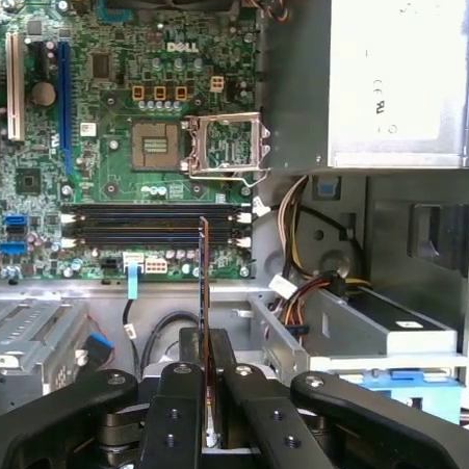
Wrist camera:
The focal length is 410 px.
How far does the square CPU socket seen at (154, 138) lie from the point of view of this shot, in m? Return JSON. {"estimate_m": 0.357}
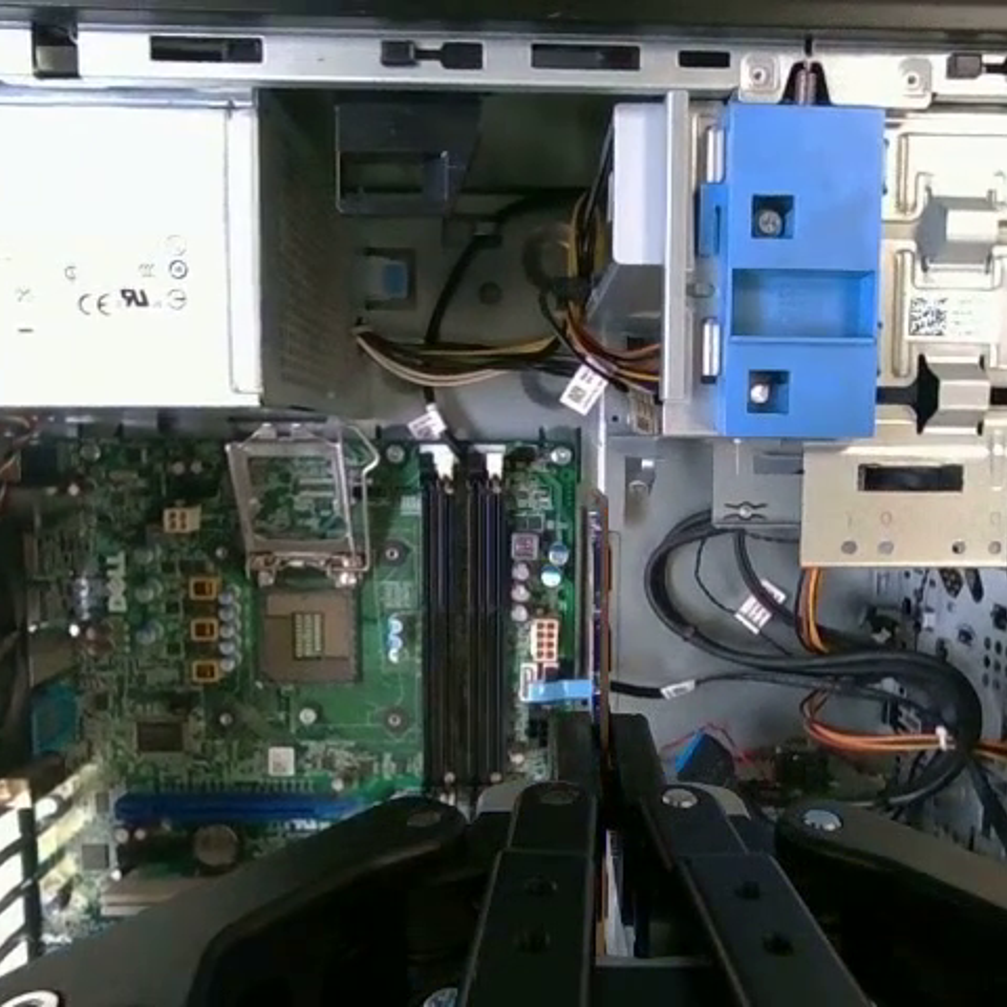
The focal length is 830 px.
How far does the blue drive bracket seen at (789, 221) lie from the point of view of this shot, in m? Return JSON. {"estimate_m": 0.206}
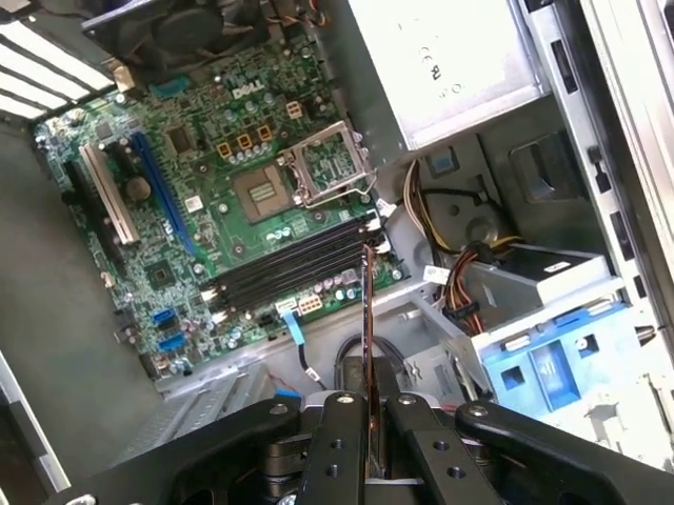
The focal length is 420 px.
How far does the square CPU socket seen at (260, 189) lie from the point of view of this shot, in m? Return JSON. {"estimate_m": 0.356}
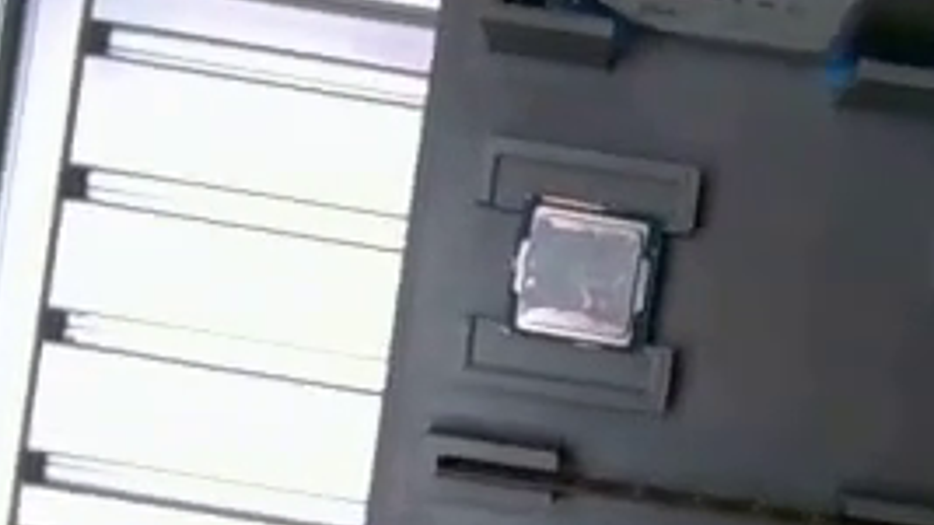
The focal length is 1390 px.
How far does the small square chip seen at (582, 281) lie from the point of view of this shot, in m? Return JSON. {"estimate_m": 0.358}
